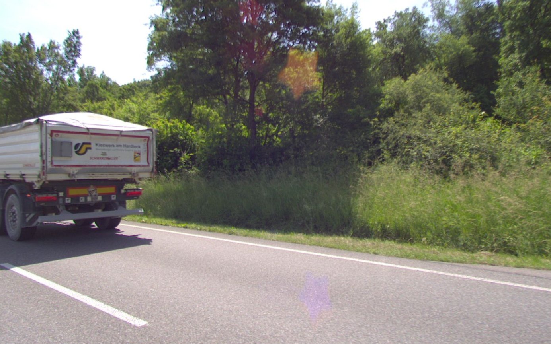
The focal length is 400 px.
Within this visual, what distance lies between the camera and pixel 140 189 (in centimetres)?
774

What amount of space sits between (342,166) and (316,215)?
11.4 ft

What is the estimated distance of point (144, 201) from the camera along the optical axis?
7747 mm

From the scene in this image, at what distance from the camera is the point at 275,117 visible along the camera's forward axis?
64.6ft

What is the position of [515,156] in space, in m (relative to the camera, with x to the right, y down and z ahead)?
(7.18, -0.44, 12.16)

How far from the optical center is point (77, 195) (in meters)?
7.60

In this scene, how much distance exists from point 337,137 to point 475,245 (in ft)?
27.2

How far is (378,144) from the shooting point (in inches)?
617

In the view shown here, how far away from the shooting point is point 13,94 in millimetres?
48595

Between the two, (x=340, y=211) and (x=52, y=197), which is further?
(x=340, y=211)

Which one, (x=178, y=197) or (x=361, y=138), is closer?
(x=178, y=197)

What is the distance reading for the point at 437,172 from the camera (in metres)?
12.2

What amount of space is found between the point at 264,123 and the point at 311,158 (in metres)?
5.34

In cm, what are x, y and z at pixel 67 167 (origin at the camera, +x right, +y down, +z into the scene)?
(-365, -8, 684)

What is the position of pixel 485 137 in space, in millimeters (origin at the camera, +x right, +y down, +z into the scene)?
(6164, -1001, 11865)

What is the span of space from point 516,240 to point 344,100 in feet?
35.6

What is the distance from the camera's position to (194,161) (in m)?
8.14

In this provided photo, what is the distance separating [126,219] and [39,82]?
50.3 m

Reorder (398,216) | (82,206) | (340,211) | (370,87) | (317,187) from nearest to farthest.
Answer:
(82,206)
(398,216)
(340,211)
(317,187)
(370,87)

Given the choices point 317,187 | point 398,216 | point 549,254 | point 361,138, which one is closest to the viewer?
point 549,254

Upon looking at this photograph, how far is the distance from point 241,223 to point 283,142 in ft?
31.3

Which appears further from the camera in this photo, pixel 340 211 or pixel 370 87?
pixel 370 87

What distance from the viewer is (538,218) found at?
347 inches
